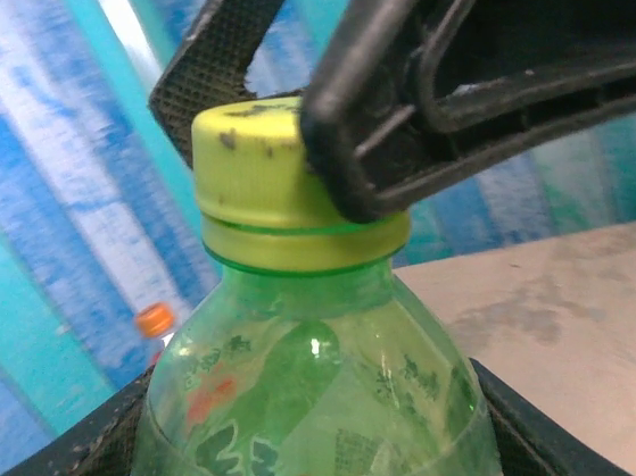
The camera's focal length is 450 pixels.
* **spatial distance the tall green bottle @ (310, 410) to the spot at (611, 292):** 531 mm
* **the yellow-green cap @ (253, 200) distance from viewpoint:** 58 mm
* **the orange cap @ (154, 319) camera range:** 370 mm
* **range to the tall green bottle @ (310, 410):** 65 mm
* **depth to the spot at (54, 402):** 561 mm
